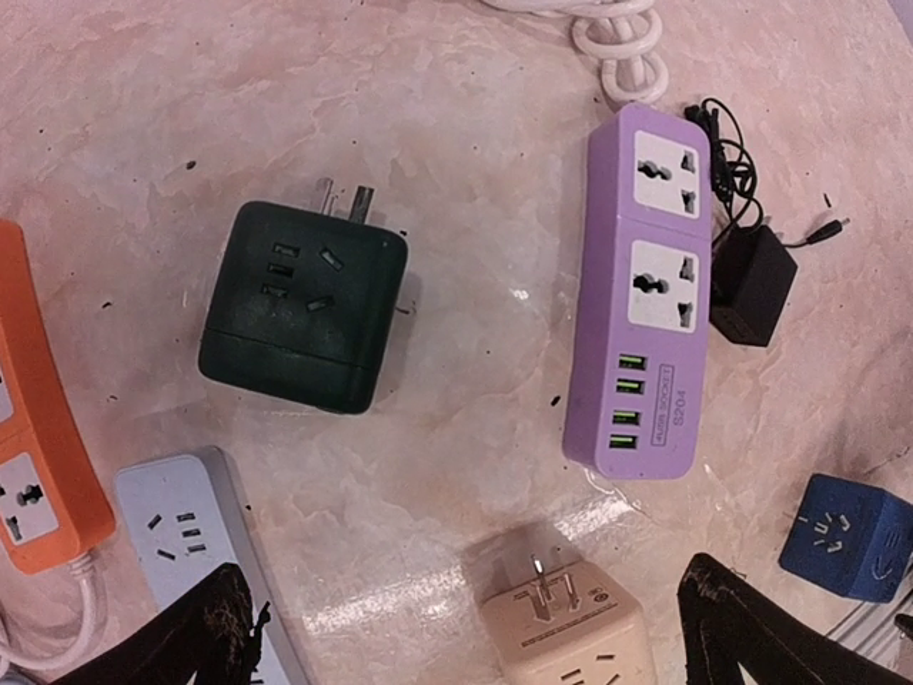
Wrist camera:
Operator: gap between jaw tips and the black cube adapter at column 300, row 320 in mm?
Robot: 89
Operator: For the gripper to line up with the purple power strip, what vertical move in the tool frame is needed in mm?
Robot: 25 up
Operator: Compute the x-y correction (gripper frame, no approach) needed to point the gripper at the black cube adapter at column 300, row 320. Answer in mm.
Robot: 47 left; 30 up
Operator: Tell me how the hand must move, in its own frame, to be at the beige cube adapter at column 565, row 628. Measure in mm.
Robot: 39 right; 79 down; 38 forward
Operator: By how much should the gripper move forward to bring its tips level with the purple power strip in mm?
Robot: 124
